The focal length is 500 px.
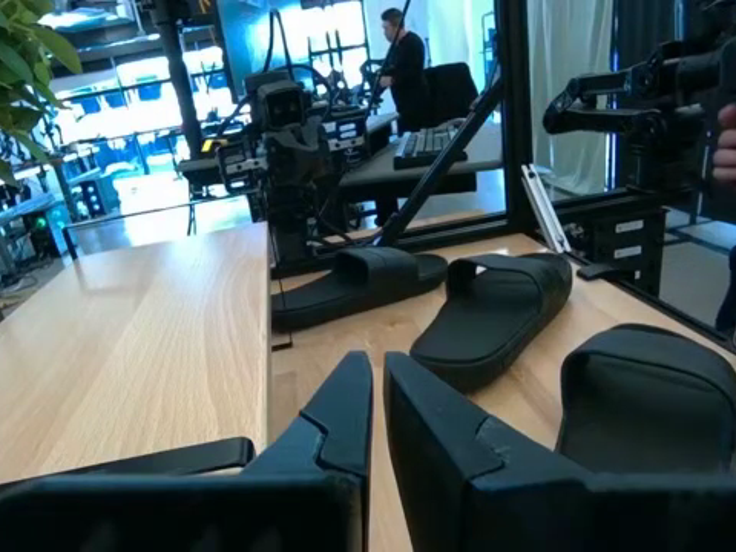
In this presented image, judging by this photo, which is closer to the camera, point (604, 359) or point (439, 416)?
point (439, 416)

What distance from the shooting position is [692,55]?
0.703 m

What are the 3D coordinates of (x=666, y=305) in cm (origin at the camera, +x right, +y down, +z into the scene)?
(30.6, 3.1, 53.4)

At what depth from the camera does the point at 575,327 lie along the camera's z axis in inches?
20.31

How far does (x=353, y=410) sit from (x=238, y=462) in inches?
4.98

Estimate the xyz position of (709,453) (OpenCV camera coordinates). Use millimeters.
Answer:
(208, 109, 318)

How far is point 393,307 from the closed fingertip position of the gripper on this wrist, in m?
0.517

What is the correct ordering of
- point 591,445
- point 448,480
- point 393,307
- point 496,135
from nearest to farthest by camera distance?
point 448,480 < point 591,445 < point 393,307 < point 496,135

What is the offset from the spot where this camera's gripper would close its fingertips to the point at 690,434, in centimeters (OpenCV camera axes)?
(20.0, 7.9, 21.4)

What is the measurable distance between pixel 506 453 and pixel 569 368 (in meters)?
0.329

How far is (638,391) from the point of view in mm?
348

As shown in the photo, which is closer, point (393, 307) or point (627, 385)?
point (627, 385)

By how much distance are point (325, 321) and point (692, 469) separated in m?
0.398

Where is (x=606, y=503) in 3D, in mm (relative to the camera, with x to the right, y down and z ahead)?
(17, 16, 36)

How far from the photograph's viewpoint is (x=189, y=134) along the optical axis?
126.5 cm

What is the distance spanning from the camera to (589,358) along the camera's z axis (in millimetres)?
368

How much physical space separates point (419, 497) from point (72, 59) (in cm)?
43.6

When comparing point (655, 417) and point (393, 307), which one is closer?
point (655, 417)

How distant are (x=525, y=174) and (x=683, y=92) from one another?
22.5 cm

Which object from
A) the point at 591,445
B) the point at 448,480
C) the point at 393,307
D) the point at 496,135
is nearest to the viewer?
the point at 448,480

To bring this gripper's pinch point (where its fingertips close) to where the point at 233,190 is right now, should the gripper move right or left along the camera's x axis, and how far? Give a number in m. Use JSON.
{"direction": "left", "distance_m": 0.171}

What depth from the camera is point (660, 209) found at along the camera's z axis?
0.804m

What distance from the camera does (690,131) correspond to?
0.743 meters

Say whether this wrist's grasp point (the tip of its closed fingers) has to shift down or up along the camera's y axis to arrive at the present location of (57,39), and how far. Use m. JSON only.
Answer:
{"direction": "up", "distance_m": 0.202}

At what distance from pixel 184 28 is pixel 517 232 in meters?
0.960

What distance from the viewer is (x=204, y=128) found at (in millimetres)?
1275

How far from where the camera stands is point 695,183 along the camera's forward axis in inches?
31.01
